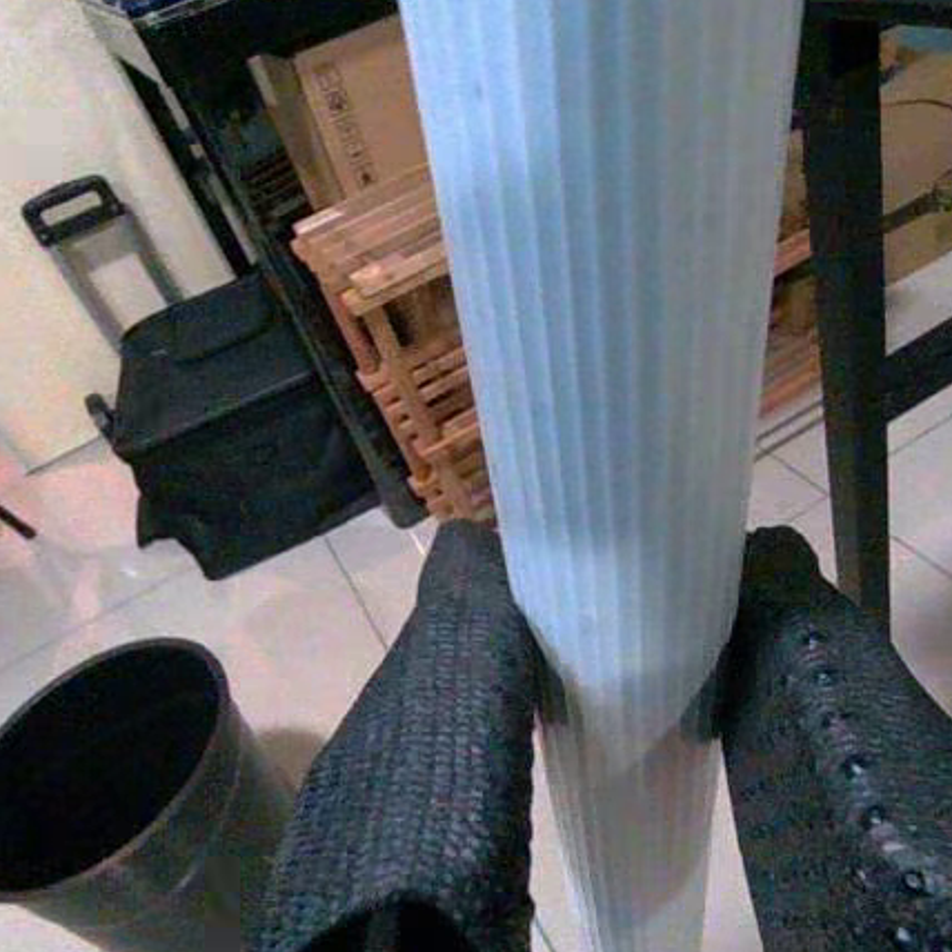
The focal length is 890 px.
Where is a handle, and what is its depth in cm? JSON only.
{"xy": [107, 210], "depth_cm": 149.3}
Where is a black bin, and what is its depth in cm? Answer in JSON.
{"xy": [163, 857], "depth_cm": 71.2}
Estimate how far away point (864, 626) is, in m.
0.07
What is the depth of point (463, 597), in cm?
7.6
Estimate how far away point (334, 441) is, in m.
1.26
